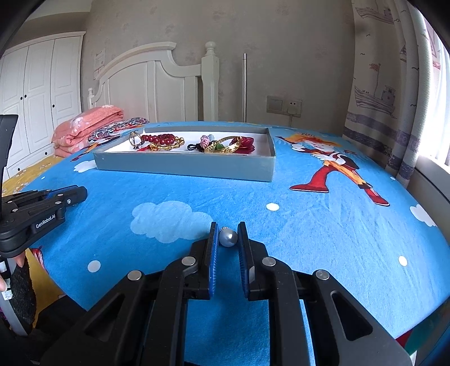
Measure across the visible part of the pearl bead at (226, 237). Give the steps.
Real span ≈ 1.3 cm
Edge pixels: (223, 245), (231, 229)
Apparent span = √((231 − 223)² + (245 − 229)²) = 18 px
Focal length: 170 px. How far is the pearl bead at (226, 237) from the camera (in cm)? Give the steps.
Depth = focal length × real span ÷ apparent span = 170 × 1.3 ÷ 18 = 12.3 cm
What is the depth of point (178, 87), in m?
0.884
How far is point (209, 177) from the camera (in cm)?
21.7
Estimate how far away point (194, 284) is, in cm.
6.3
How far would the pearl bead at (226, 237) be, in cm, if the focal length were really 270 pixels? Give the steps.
Depth = focal length × real span ÷ apparent span = 270 × 1.3 ÷ 18 = 19.5 cm
